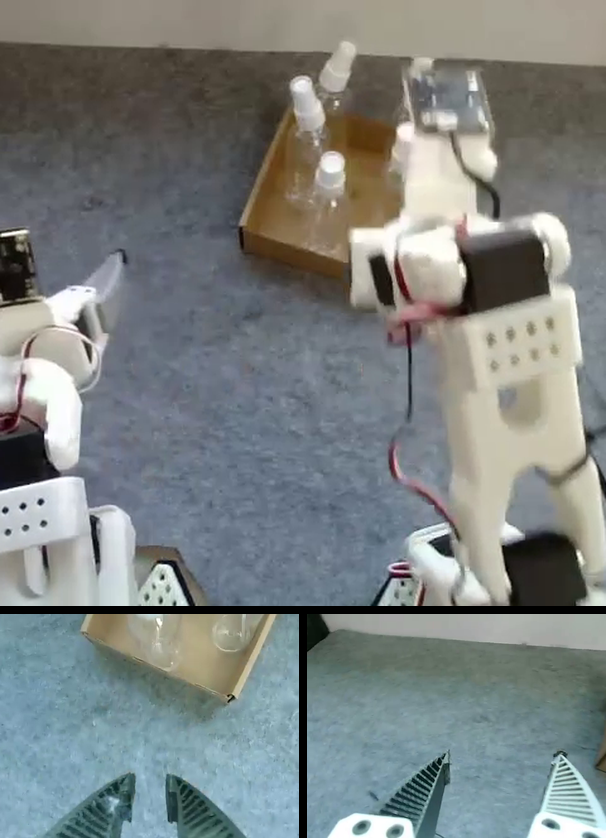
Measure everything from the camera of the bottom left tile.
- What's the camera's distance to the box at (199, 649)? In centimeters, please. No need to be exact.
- 29 centimeters
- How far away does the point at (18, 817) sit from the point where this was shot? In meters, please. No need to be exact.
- 0.31 meters
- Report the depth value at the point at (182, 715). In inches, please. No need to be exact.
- 11 inches
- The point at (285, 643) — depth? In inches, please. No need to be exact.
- 11 inches
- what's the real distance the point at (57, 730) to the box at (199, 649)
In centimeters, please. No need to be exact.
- 17 centimeters
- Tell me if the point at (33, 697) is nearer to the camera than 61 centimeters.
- yes
